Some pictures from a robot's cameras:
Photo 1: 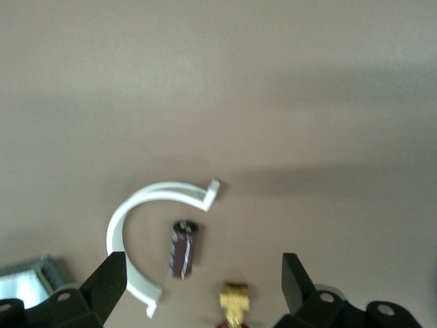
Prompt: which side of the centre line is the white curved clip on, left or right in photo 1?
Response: Left

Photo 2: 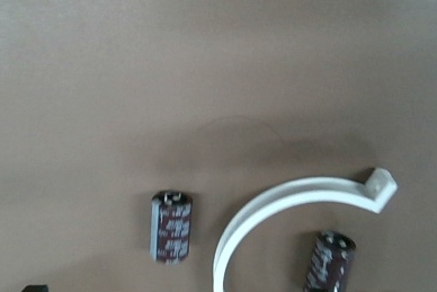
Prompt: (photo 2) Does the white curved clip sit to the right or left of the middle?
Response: Right

